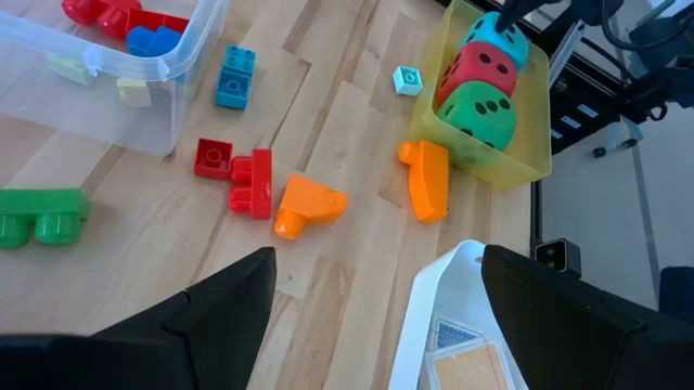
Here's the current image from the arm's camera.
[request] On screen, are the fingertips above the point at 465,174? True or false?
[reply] false
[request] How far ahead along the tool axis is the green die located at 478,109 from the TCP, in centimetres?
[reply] 33.2 cm
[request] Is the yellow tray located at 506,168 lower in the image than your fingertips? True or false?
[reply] false
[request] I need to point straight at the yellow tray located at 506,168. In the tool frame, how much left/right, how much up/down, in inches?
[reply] right: 7.4 in / down: 2.4 in
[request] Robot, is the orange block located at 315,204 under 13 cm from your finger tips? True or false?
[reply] false
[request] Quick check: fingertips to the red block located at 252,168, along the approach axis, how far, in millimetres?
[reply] 229 mm
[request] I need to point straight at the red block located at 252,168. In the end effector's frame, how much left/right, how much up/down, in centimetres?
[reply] left: 10.5 cm / down: 3.2 cm
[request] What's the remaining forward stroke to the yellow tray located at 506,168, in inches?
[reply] 13.3 in
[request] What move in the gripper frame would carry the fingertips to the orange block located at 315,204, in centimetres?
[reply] left: 4.5 cm / down: 6.7 cm / forward: 22.5 cm
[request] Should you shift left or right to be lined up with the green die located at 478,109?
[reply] right
